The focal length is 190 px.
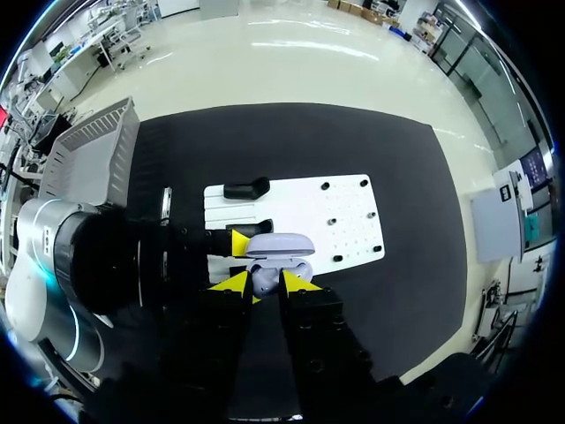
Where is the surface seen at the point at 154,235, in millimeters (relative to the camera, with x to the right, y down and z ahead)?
(-97, 24, 130)

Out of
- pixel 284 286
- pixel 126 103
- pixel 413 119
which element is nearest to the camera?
pixel 284 286

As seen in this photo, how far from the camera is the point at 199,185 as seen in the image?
29.5cm

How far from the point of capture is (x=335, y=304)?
74 mm

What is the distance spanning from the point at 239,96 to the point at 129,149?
26.2 cm

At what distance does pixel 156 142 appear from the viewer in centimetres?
31.2

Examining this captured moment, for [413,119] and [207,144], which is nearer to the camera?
[207,144]

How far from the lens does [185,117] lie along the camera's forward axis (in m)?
0.333

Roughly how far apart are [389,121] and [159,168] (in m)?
0.548

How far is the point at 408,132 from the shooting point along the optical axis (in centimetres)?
38.4

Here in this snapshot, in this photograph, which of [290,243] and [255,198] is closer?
[290,243]

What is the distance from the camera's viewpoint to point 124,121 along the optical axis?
0.246 metres

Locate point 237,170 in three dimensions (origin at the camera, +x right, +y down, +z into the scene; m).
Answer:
(-0.057, -0.061, 0.308)

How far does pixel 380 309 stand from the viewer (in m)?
0.261

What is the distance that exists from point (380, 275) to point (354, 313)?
8.2 cm

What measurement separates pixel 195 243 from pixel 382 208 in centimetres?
32.4

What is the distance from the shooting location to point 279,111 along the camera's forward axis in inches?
13.83

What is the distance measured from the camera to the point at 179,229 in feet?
0.459

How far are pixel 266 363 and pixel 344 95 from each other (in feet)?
1.954

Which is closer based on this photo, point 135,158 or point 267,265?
point 267,265

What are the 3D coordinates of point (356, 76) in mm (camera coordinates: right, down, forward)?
(251, -388, 416)

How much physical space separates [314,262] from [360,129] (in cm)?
30.4

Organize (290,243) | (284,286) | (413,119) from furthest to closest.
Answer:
(413,119) → (290,243) → (284,286)
